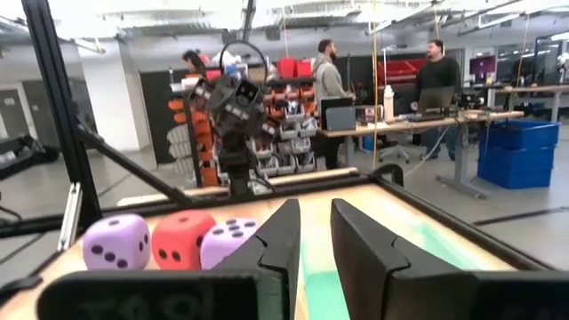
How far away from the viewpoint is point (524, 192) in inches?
106.43

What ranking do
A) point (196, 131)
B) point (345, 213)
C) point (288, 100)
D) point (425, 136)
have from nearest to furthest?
point (345, 213) < point (288, 100) < point (196, 131) < point (425, 136)

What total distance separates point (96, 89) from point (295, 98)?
4270mm

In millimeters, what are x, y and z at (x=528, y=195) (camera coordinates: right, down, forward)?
(2239, 300, 2651)

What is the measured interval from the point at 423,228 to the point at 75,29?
18.864 feet

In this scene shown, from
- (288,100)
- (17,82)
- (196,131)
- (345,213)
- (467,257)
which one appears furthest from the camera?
(17,82)

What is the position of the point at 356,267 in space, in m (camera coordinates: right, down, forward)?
(0.019, 0.028, 0.077)

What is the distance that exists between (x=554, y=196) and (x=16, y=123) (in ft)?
22.453

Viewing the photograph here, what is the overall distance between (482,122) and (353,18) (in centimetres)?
319.6

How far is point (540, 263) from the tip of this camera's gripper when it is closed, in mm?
442

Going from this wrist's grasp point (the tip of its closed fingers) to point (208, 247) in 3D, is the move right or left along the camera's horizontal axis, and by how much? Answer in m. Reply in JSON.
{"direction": "left", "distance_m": 0.118}

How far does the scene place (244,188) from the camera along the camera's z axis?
2.444ft

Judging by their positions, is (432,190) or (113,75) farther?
(113,75)

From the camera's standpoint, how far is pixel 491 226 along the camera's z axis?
216.1 centimetres

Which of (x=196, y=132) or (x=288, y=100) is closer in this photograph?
(x=288, y=100)

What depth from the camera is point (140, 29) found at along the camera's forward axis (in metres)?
4.866

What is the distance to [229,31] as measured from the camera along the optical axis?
5029 mm

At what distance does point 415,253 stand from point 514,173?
11.209 ft

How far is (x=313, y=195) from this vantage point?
2.525 feet

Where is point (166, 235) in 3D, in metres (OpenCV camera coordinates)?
(-0.182, 0.111, 0.443)

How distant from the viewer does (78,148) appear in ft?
2.132

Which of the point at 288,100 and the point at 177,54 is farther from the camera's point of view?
the point at 177,54

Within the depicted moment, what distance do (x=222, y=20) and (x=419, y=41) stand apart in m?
3.469

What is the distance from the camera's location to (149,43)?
4.973 metres

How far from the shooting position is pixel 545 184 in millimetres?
2787

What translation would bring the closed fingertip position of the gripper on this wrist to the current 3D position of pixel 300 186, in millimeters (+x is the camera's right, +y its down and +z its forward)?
(29, 46, 684)

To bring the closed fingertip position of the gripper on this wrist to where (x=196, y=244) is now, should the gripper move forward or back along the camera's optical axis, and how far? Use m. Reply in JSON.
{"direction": "forward", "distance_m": 0.337}
